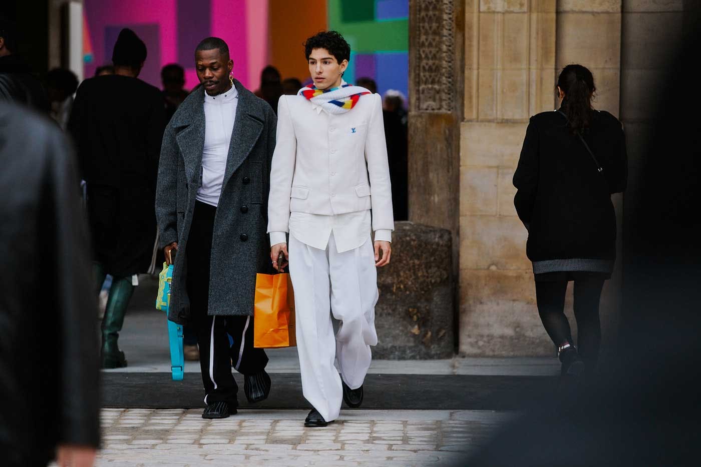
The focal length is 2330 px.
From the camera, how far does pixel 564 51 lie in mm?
15032

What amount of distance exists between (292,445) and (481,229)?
5.03 metres

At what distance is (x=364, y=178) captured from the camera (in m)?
11.1

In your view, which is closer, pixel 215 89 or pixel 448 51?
pixel 215 89

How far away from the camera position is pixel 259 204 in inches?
449

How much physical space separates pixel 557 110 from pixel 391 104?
1015 centimetres

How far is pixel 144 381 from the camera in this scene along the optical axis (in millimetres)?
13467

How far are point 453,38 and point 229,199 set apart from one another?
4404mm

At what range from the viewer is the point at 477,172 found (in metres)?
15.0

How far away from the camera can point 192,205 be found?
11.2m

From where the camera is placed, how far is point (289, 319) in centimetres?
1110

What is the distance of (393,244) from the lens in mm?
14617

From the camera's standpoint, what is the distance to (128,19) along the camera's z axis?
26462mm

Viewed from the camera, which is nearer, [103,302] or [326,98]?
[326,98]

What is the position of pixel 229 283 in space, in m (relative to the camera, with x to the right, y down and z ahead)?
(-0.58, 0.24, 11.23)

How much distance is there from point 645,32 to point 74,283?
1140 millimetres

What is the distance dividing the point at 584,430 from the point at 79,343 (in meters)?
1.29

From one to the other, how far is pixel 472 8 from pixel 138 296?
7.91m

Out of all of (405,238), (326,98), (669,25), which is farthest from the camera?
(405,238)

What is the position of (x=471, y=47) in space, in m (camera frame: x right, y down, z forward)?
(0.78, -1.20, 14.99)

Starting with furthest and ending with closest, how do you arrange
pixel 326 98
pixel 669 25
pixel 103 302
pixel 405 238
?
pixel 103 302
pixel 405 238
pixel 326 98
pixel 669 25

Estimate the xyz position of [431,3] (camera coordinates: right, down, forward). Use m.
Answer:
(0.53, -1.52, 15.36)
